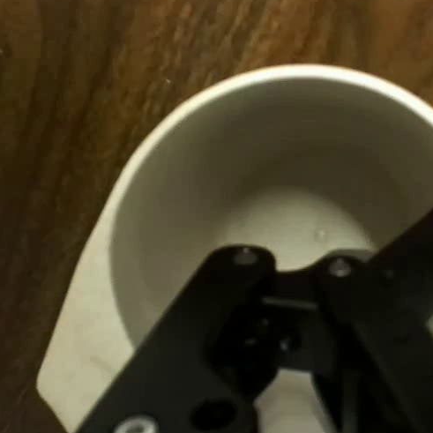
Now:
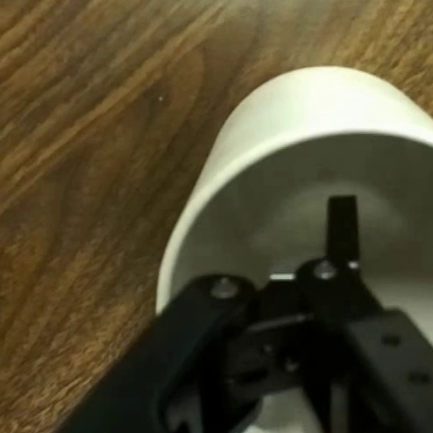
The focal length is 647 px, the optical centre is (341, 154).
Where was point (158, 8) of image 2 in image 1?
out of view
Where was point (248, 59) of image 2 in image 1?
out of view
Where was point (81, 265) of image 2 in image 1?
out of view
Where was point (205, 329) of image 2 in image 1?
on the gripper
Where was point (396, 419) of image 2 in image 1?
on the gripper
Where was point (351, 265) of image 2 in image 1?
on the gripper
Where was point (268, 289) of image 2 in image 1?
on the gripper
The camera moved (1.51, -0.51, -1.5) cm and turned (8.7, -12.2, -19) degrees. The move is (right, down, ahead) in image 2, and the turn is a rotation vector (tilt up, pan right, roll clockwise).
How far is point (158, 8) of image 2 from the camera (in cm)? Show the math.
Match in image 1: out of view, so can't triangulate
Depth by eye: about 21.6 cm
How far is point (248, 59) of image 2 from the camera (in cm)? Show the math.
Match in image 1: out of view, so can't triangulate
Depth by eye: about 22.3 cm
